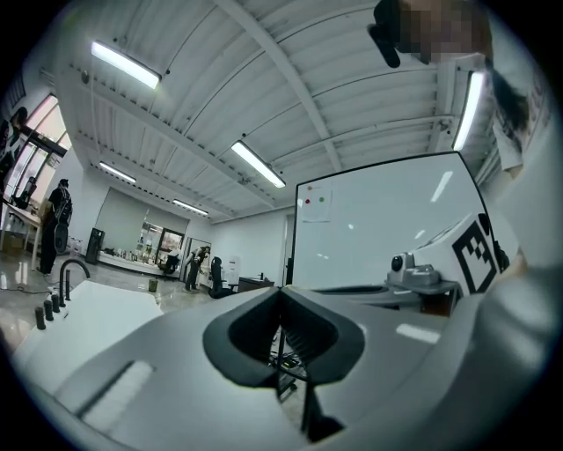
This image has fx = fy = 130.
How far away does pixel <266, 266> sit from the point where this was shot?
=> 333.3 cm
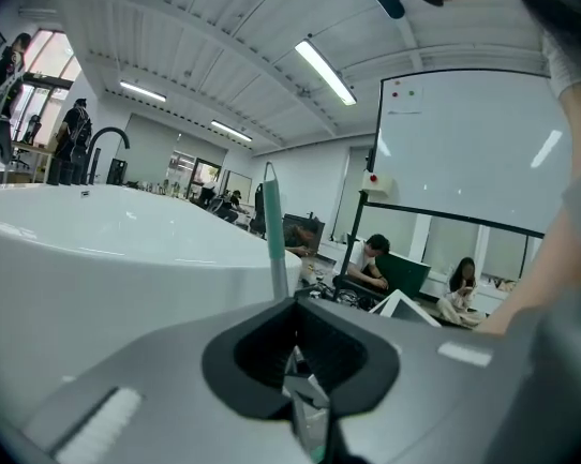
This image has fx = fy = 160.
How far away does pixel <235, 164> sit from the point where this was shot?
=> 479.6 cm
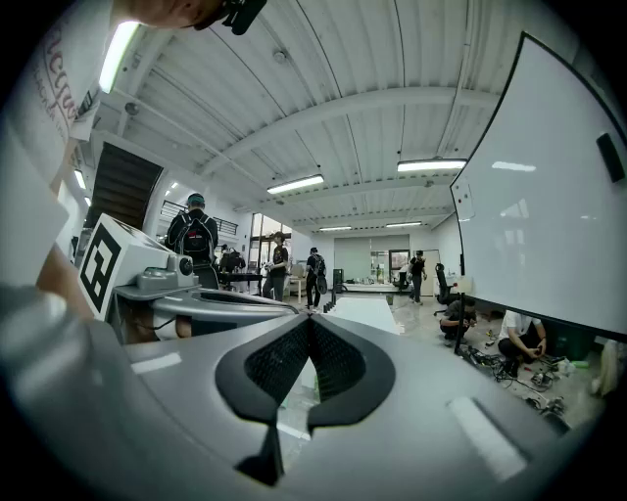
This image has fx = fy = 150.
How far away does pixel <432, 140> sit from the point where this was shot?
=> 147.5 cm
